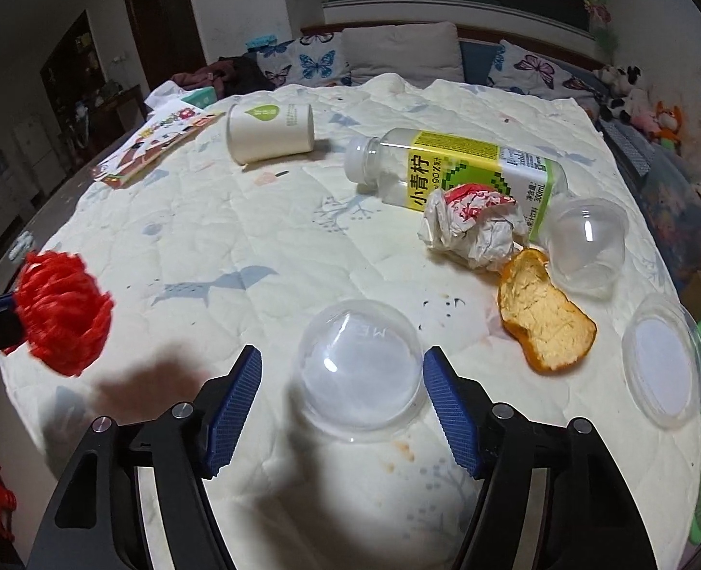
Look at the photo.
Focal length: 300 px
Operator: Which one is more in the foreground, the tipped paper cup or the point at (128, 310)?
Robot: The point at (128, 310).
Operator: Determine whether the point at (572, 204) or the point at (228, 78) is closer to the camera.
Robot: The point at (572, 204).
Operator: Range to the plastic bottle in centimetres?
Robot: 17.8 centimetres.
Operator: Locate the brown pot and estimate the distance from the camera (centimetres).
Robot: Brown pot not found.
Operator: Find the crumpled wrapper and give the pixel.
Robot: (472, 231)
